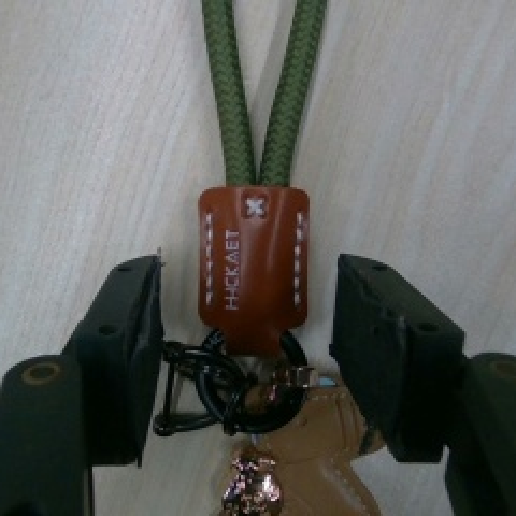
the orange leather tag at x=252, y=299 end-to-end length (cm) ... 3
